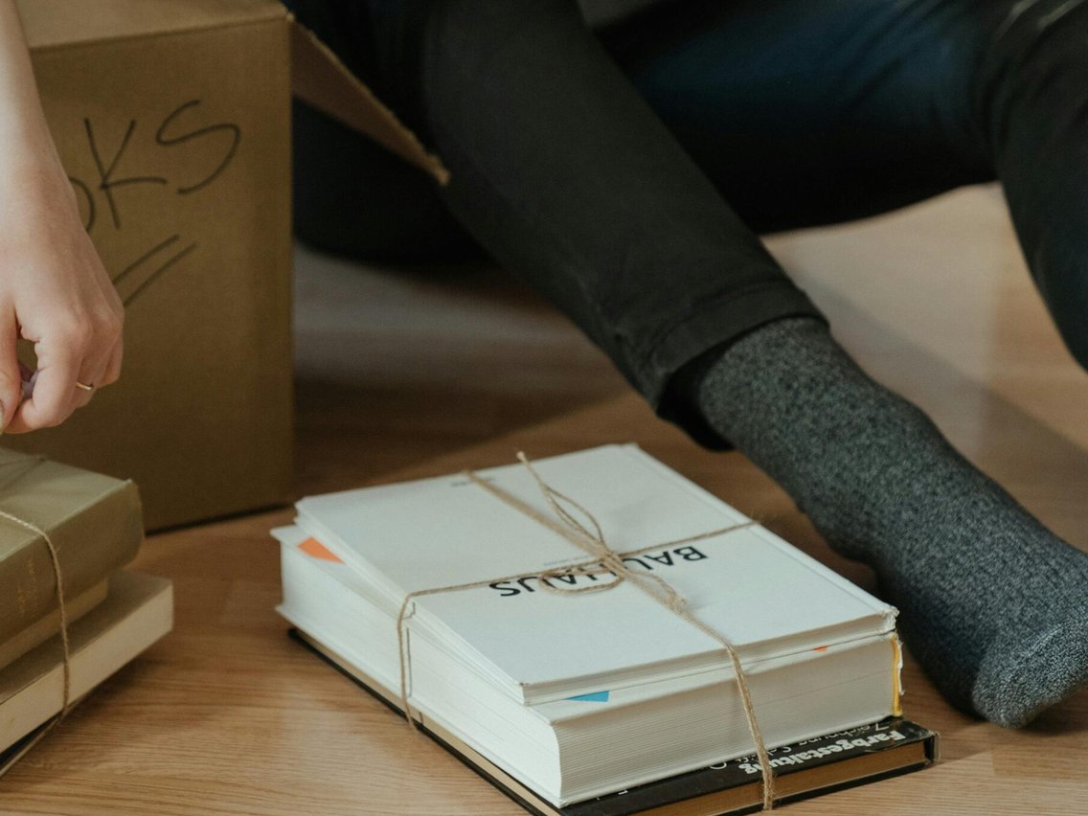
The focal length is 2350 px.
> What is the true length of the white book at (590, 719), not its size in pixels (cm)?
29.4 centimetres
